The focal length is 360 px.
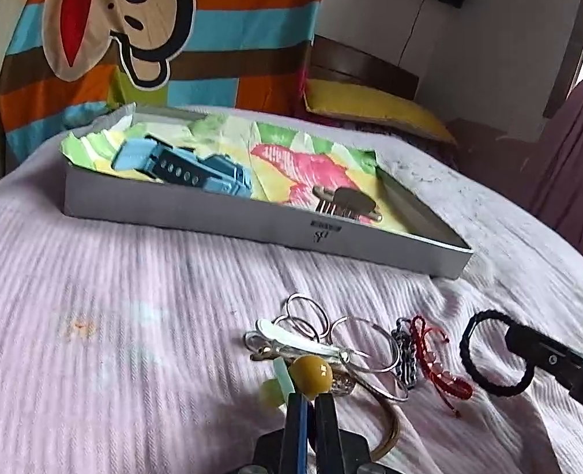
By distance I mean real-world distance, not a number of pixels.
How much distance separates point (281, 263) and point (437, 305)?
12.7cm

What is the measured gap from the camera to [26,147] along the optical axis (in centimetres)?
102.0

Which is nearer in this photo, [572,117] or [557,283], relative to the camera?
[557,283]

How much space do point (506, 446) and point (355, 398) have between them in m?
0.092

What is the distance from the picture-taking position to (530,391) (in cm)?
19.2

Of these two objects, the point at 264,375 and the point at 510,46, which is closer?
the point at 264,375

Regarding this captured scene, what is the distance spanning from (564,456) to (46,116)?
146.9 cm

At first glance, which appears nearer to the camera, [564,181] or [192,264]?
[192,264]

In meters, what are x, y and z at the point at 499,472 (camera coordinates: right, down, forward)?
(0.101, 0.107, 0.120)

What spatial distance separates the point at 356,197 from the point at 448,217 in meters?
0.248

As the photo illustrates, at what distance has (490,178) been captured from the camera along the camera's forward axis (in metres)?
1.302

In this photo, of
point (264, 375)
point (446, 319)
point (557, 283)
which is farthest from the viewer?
point (557, 283)

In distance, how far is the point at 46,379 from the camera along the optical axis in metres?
0.096

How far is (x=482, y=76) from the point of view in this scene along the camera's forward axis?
1.419 metres

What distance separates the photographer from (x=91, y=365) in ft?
0.366

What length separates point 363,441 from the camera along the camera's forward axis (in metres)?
0.087

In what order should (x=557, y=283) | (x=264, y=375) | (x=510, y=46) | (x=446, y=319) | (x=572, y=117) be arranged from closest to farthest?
(x=264, y=375) → (x=446, y=319) → (x=557, y=283) → (x=572, y=117) → (x=510, y=46)

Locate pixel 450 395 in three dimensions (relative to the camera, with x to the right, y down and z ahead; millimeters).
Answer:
(91, 87, 173)

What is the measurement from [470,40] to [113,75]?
1.664 metres

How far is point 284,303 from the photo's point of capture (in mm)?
203

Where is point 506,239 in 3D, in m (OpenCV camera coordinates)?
(0.294, -0.010, 0.429)

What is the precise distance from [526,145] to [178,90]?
1.391m

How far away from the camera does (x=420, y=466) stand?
0.379 ft
